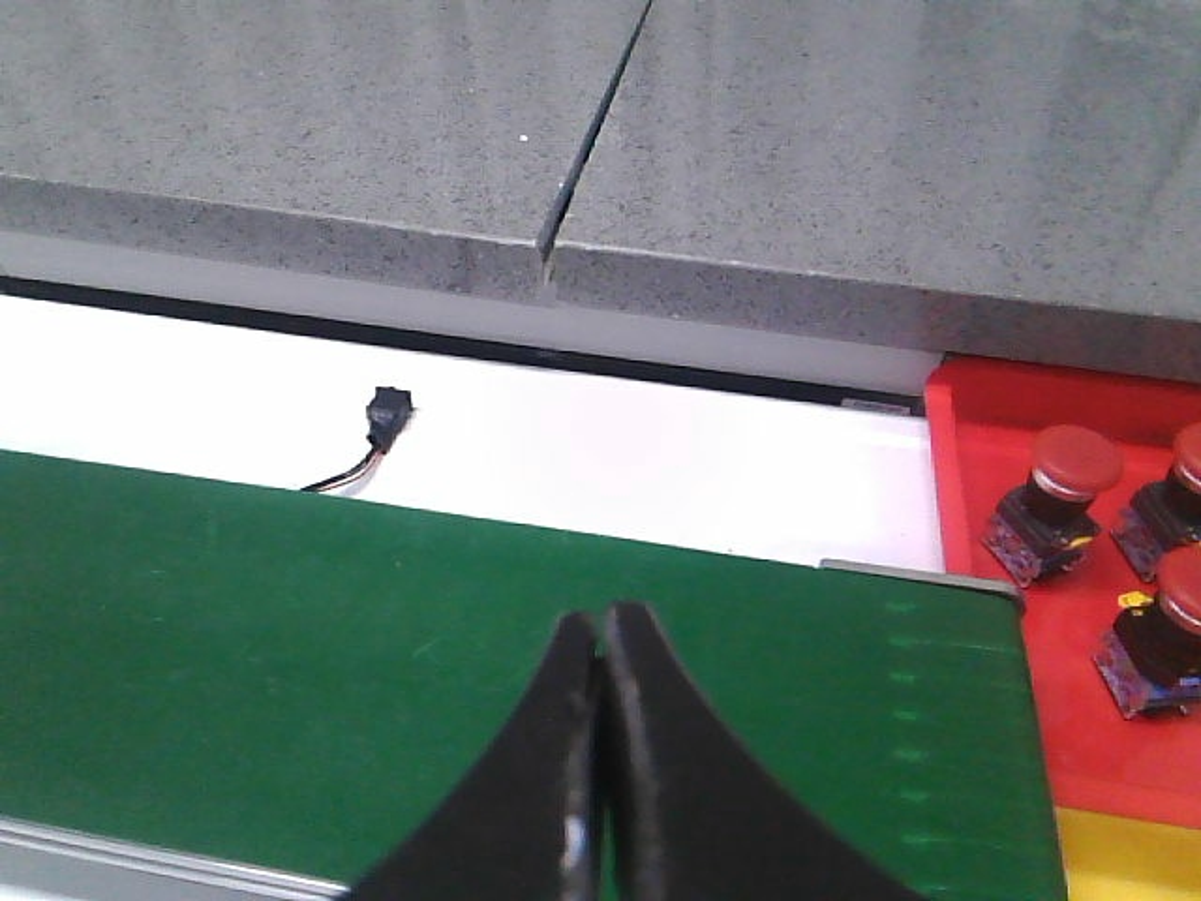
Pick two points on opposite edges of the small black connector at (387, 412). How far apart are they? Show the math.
Physical size: about 3.6 cm
Edges: (371, 446), (399, 390)
Apparent size = sqrt((399 - 371)^2 + (446 - 390)^2) = 63 px
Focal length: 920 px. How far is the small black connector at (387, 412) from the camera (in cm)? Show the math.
Depth = focal length * physical size / apparent size = 920 * 3.6 / 63 = 52.6 cm
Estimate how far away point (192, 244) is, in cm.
53.4
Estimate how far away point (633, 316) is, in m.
0.526
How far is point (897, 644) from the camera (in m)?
0.348
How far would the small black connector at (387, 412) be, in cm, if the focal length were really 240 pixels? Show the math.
Depth = focal length * physical size / apparent size = 240 * 3.6 / 63 = 13.7 cm
